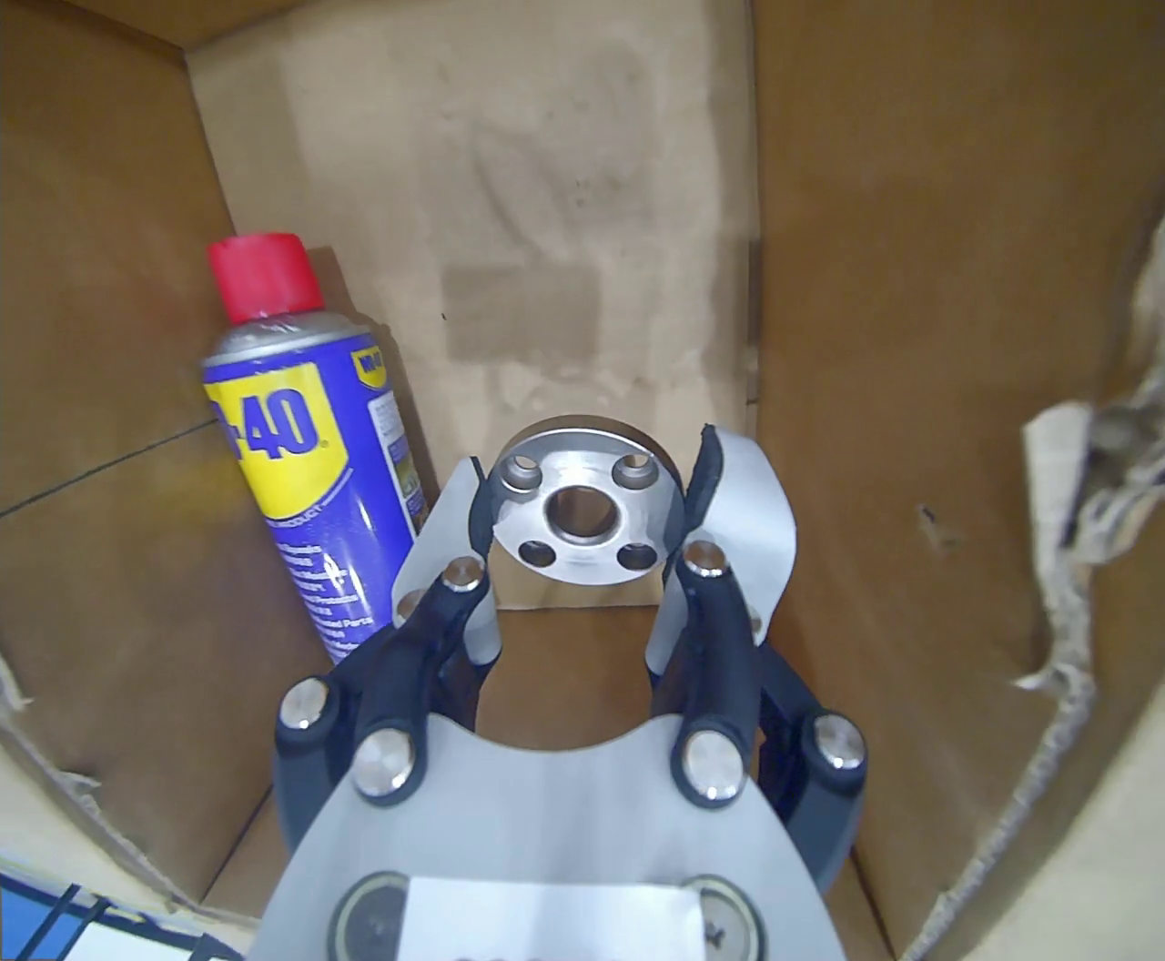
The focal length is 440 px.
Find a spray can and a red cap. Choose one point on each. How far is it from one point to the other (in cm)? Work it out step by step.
Spray can: at (297, 381), depth ~ 14.8 cm
Red cap: at (265, 275), depth ~ 14.8 cm
Gap in the image plane ~ 4.0 cm
Depth gap = 14.8 - 14.8 = 0.0 cm
Distance = sqrt(gap in the image plane**2 + depth gap**2) = sqrt(4.0**2 + 0.0**2) = 4.0 cm
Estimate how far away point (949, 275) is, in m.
0.069
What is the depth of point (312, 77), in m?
0.154
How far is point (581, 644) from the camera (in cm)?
22.1
